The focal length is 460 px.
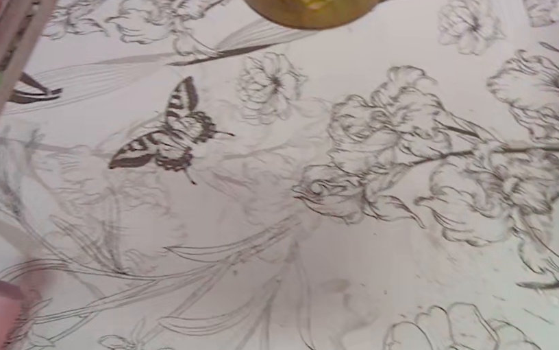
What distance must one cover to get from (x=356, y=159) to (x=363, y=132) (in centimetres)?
2.3

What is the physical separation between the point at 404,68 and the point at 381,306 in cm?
18.0

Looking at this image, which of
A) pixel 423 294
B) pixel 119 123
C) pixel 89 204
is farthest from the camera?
pixel 119 123

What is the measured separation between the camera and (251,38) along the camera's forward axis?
0.390m

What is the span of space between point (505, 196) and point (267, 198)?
16.6 centimetres

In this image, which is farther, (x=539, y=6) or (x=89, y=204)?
(x=539, y=6)

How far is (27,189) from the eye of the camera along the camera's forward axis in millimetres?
341

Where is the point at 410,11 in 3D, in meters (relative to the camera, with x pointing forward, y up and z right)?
(0.394, 0.132, 0.114)

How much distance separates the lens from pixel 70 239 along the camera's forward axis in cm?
32.2

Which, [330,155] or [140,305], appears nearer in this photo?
[140,305]

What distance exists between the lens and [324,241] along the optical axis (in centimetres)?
30.8

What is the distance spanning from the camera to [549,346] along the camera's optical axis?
27.0 centimetres

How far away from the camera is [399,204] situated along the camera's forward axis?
316 mm

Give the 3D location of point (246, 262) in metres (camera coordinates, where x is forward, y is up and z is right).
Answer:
(0.306, -0.054, -0.022)

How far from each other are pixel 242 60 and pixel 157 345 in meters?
0.213

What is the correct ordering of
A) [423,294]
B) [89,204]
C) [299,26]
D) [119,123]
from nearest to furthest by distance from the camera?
[423,294] < [89,204] < [119,123] < [299,26]

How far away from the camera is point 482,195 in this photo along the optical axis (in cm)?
31.5

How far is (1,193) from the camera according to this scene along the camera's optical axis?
0.341m

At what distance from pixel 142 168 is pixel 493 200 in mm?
250

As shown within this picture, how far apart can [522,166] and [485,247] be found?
68 mm

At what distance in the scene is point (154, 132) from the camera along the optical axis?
35.5 cm

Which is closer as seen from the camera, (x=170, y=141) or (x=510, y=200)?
(x=510, y=200)

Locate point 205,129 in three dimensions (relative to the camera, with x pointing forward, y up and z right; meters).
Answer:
(0.353, 0.032, -0.056)
